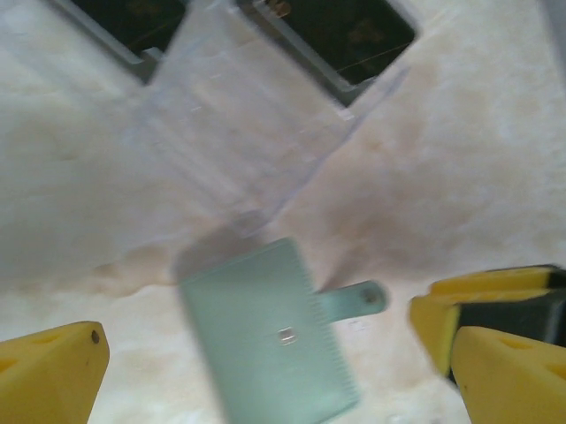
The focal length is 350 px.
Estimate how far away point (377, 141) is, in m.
0.307
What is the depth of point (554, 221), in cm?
39.9
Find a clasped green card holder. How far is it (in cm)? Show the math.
Pixel: (262, 321)
Edges: (208, 364), (385, 302)
Span in pixels = √((385 − 208)² + (364 − 302)²) = 188 px
Actual span ≈ 11.5 cm
Distance from the camera = focal length × actual span / span in pixels = 350 × 11.5 / 188 = 21.4 cm
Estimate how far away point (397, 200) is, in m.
0.302
